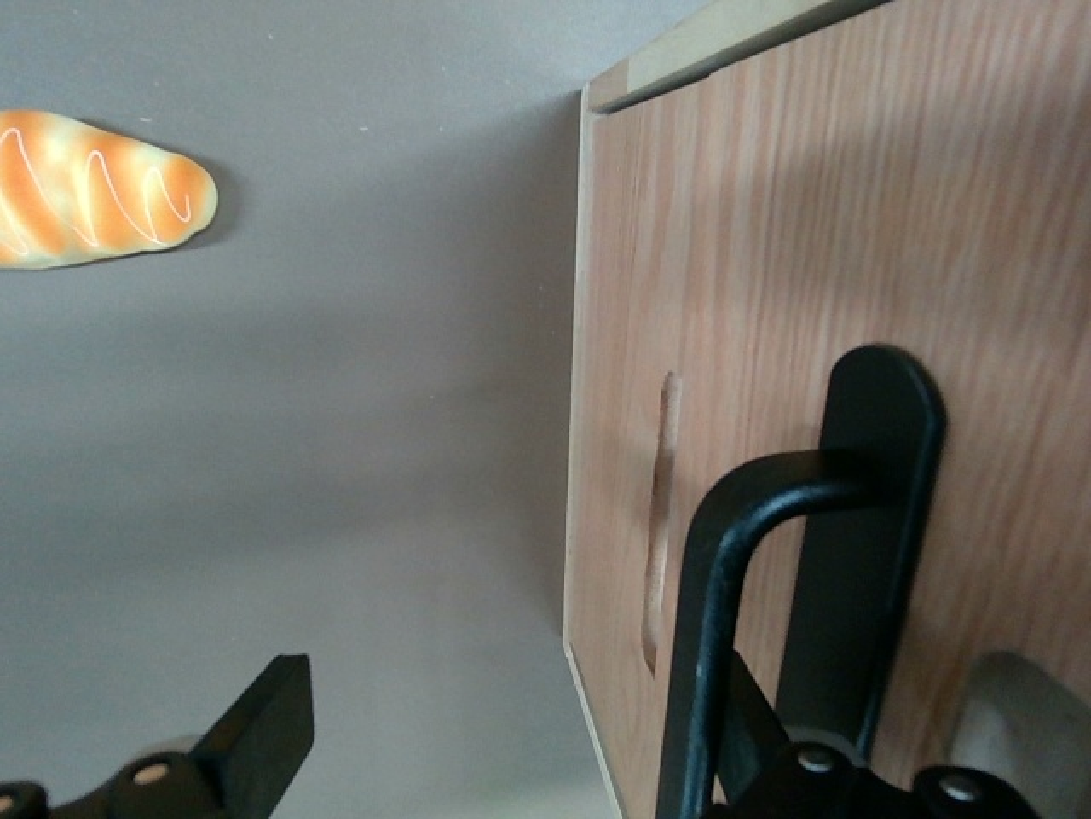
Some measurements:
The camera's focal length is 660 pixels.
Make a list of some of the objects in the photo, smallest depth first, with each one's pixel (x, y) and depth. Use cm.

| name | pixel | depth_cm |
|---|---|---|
| wooden cabinet | [911, 174] | 11.5 |
| black door handle | [866, 488] | 12.2 |
| orange bread | [72, 191] | 27.8 |

